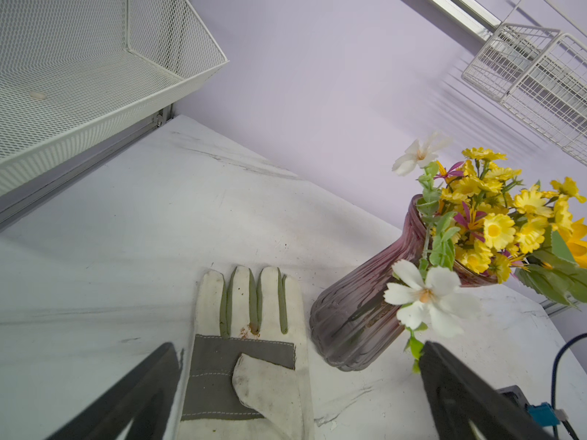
Q1. In three-dimensional space, how far apart are the glove near x=251, y=304 and point x=187, y=175 in centimetres?
A1. 24.9

Q2. Quick one: depth of point x=45, y=325 in centimetres?
A2. 23.9

Q3. Which is nearest the camera out of the glove near x=251, y=304 and point x=499, y=257?
A3. point x=499, y=257

Q4. Point x=429, y=358: less than 3.8 centimeters from camera?
A4. No.

Q5. Where along the depth axis is point x=549, y=314, counting from the camera in centimetres?
A5. 71.0

Q6. Please tell me the depth of point x=379, y=262 as seen from the camera. In centimetres, please.
A6. 27.3

Q7. How far does point x=187, y=175 lie from the point of view of this shot in centimetres?
A7. 44.3

Q8. how far apart point x=429, y=358 and point x=499, y=257
In centimetres, please.
A8. 15.8

